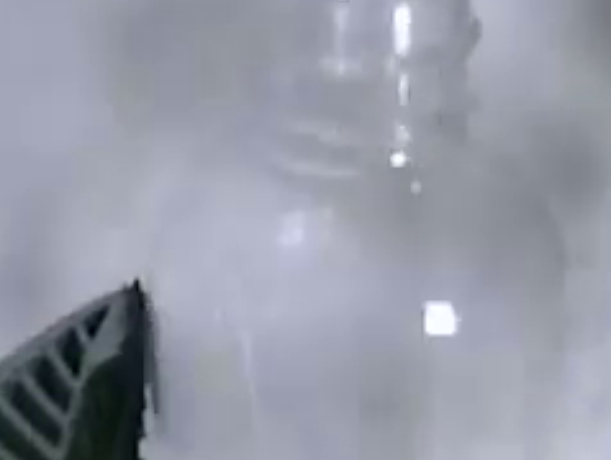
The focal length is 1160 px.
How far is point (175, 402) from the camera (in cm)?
13.3
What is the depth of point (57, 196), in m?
0.13
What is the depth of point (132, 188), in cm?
12.8
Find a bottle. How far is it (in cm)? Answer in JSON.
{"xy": [352, 286], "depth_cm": 12.4}
